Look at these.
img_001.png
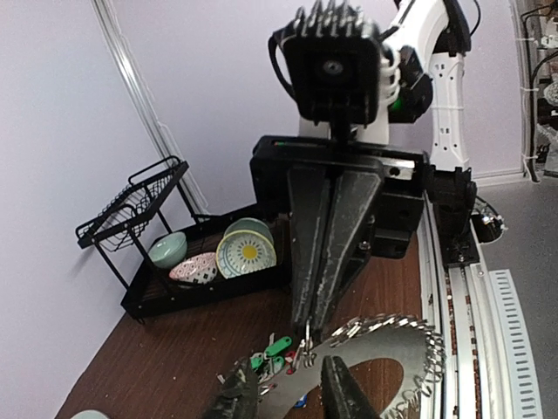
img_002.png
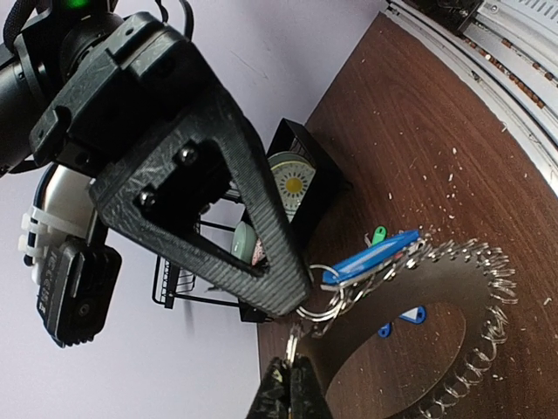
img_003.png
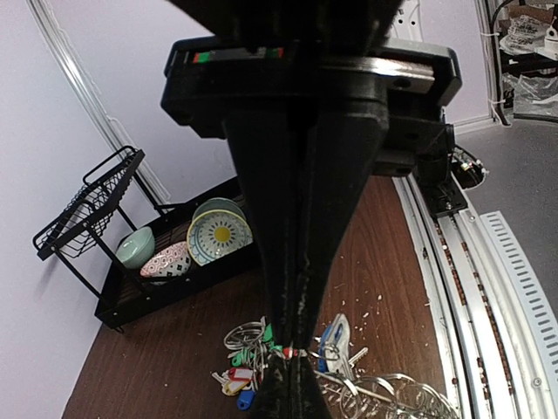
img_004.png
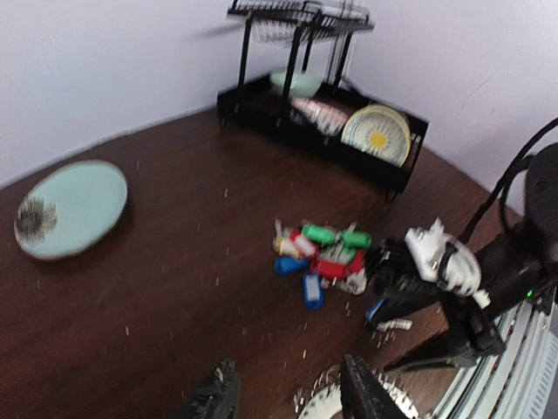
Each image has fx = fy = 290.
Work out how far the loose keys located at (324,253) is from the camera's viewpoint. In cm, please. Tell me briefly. Estimated at 38.6 centimeters.
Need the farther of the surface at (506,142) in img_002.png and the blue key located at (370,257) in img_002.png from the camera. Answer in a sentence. The surface at (506,142) in img_002.png is farther.
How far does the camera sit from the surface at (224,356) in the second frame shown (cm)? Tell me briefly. Approximately 65.8 centimeters.
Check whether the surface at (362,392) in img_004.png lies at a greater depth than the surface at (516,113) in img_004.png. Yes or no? No.
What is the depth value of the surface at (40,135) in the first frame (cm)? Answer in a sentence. The depth is 50.6 centimeters.
